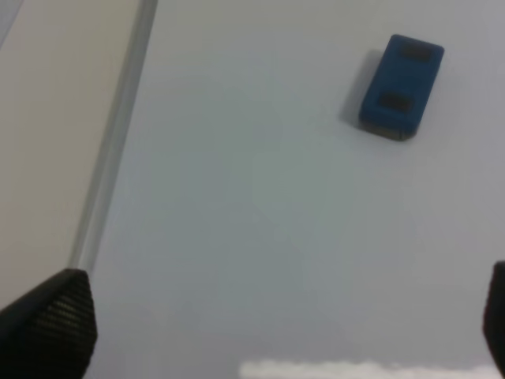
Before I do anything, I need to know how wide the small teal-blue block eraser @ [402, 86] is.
About 5.3 cm, judging by the image.
